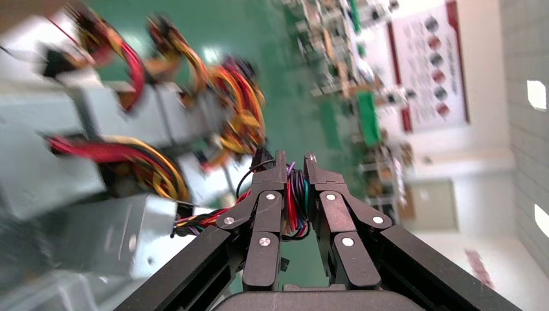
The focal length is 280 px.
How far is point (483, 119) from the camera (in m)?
5.586
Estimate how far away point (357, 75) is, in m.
3.407
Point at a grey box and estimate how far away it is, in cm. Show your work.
Position in the image: (113, 243)
Edges: (109, 273), (120, 198)
Apparent size = √((120 − 109)² + (273 − 198)²) = 76 px
True size ≈ 6.6 cm
Distance from the camera = focal length × true size / apparent size = 280 × 6.6 / 76 = 24.3 cm
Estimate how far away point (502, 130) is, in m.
5.566
